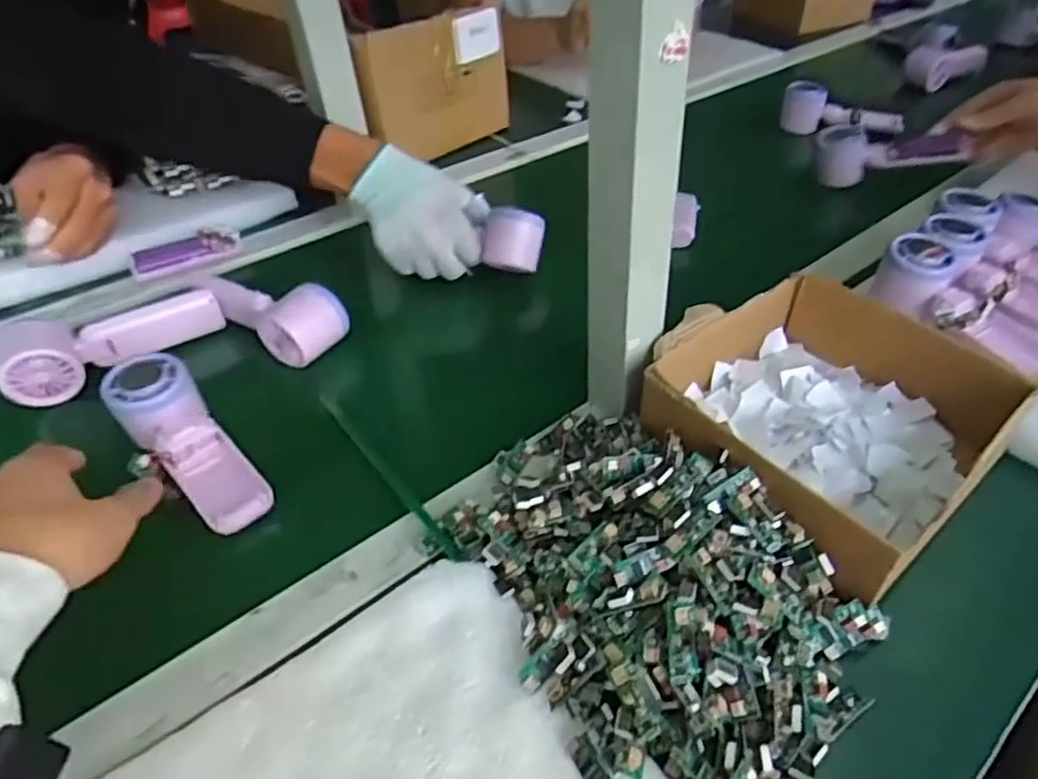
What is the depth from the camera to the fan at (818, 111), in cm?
91.3
